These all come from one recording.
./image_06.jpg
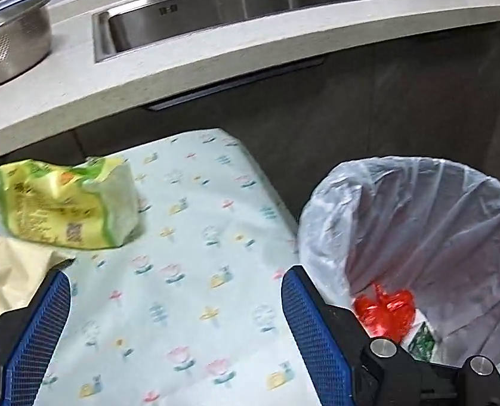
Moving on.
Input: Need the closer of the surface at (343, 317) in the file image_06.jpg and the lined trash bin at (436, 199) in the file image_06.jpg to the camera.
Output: the surface at (343, 317) in the file image_06.jpg
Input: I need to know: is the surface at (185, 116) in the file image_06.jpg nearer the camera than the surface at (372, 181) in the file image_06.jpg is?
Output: no
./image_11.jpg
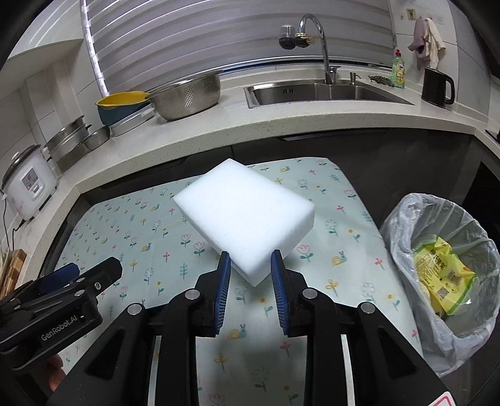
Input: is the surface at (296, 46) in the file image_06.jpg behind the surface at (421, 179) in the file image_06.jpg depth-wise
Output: yes
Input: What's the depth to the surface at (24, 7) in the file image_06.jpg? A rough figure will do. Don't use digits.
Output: fifty-seven centimetres
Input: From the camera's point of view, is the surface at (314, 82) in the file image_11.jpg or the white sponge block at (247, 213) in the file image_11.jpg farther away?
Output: the surface at (314, 82) in the file image_11.jpg
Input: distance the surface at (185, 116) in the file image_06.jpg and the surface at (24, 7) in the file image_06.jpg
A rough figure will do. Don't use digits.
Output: forty-five centimetres
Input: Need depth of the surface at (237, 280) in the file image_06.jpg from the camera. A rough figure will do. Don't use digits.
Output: twenty-nine centimetres
